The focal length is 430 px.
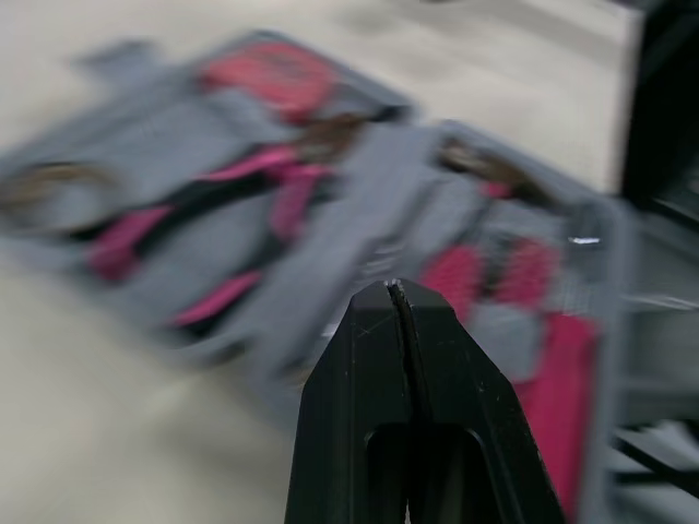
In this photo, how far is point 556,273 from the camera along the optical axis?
0.204m

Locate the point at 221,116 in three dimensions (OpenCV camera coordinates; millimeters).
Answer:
(-64, -73, 215)

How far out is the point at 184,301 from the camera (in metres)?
0.151

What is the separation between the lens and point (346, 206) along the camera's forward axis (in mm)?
197

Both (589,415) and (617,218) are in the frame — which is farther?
(617,218)

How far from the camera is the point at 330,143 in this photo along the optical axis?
219mm

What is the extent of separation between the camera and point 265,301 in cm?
15.8

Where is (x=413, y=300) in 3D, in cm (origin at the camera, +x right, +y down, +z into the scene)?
(1.2, 0.7, 8.0)

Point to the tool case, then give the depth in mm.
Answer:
(371, 186), 210 mm

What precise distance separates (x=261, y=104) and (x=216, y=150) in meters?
0.043

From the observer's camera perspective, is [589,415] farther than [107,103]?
No

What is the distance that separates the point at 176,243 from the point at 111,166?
51 mm

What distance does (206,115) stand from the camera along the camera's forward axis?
214mm

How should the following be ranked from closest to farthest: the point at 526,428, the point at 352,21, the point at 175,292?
the point at 526,428
the point at 175,292
the point at 352,21

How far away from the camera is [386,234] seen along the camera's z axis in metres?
0.197

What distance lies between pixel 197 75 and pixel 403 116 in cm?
11.5

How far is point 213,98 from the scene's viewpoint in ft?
0.724

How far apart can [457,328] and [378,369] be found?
1.7 cm
